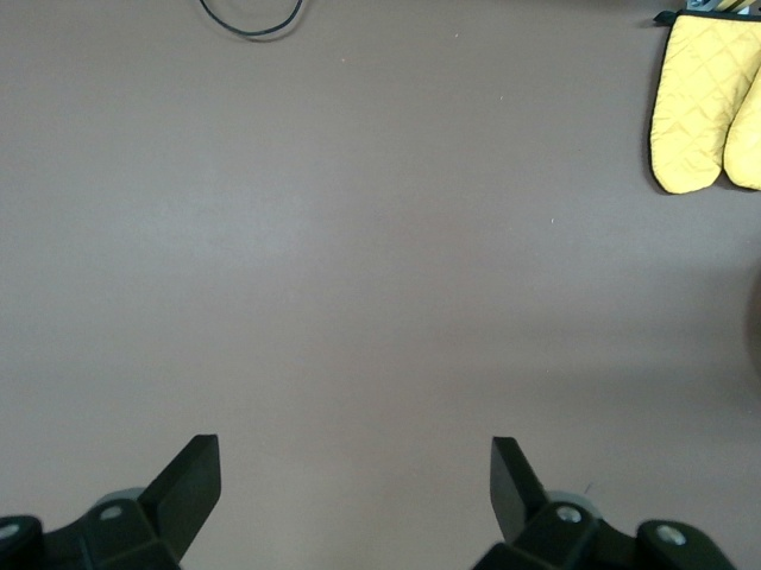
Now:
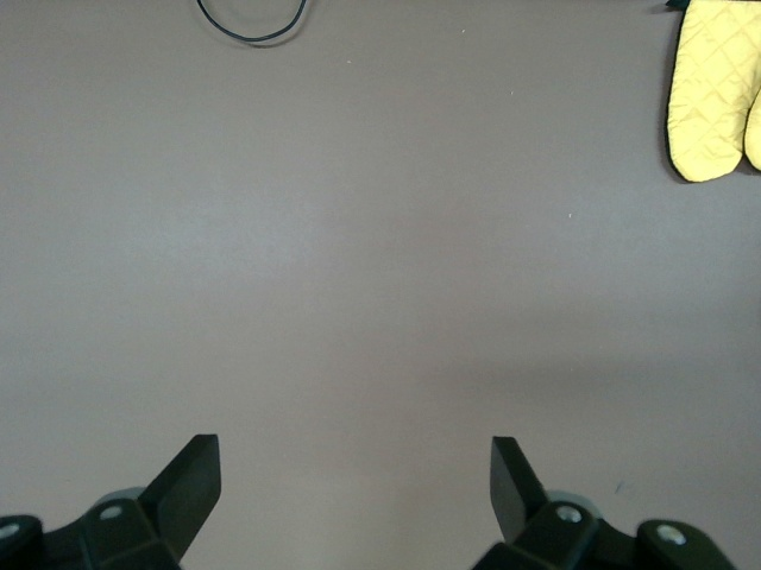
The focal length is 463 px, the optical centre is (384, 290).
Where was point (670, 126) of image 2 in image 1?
[652, 138]
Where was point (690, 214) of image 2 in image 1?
[669, 224]
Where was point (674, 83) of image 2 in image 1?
[659, 97]
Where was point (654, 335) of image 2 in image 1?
[629, 341]
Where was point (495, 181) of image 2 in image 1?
[481, 183]
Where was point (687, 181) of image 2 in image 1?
[667, 192]
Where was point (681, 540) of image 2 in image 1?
on the gripper
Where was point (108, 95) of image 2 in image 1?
[105, 81]
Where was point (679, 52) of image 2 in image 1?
[665, 67]
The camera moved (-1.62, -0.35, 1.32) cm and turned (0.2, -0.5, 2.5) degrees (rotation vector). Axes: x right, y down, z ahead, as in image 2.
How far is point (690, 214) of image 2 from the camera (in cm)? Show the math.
Match in image 1: (669, 224)
Lens distortion: small
Without the rotation = (669, 224) rotated by (-0.2, 0.5, -2.5) degrees = (671, 213)
Shift in x = 671 - 690 = -19 px
Pixels from centre = 671 - 384 = 287 px
Depth = (focal length × move right - pixels from centre × move ahead) / shift = (463 × (-1.62) - 287 × 1.32) / (-19) = (-750.06 - 378.84) / (-19) = -1128.9 / (-19) = 59.4 cm
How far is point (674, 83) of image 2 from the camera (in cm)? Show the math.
Match in image 1: (659, 97)
Lens distortion: small
Without the rotation = (659, 97) rotated by (-0.2, 0.5, -2.5) degrees = (655, 86)
Shift in x = 655 - 674 = -19 px
Pixels from centre = 655 - 384 = 271 px
Depth = (focal length × move right - pixels from centre × move ahead) / shift = (463 × (-1.62) - 271 × 1.32) / (-19) = (-750.06 - 357.72) / (-19) = -1107.78 / (-19) = 58.3 cm
